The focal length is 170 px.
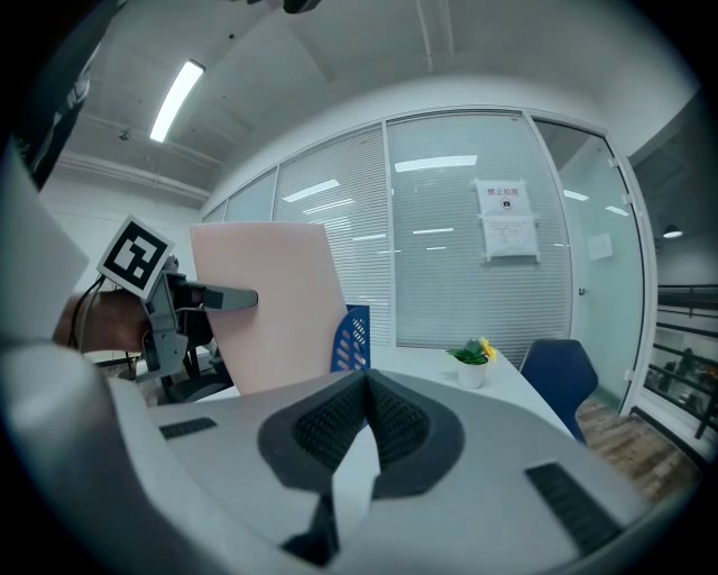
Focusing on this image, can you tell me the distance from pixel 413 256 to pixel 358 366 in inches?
29.87

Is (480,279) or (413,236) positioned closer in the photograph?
(480,279)

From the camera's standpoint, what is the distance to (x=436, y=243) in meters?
0.901

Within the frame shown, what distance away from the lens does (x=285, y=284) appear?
247 millimetres

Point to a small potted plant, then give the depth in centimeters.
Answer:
(471, 363), 46.0 centimeters

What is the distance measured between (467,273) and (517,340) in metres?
0.487

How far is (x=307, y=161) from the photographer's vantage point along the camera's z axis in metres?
1.267

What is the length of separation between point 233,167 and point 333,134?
5.981ft

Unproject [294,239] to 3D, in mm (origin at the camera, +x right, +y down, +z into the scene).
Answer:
(-119, -78, 265)

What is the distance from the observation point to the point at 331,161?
1.172m

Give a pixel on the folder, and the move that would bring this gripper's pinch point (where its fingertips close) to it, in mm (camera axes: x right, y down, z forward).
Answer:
[282,304], offset (-119, -25, 133)

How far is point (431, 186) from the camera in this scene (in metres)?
0.906

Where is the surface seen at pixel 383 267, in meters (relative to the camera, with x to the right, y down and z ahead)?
(0.106, -0.111, 1.003)

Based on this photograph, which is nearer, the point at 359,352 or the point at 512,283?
the point at 359,352

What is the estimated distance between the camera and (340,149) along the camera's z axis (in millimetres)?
1145

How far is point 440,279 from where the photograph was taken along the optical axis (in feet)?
2.933

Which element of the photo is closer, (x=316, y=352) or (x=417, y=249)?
(x=316, y=352)

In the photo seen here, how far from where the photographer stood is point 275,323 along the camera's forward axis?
0.228 m

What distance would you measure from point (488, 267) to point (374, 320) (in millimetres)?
722
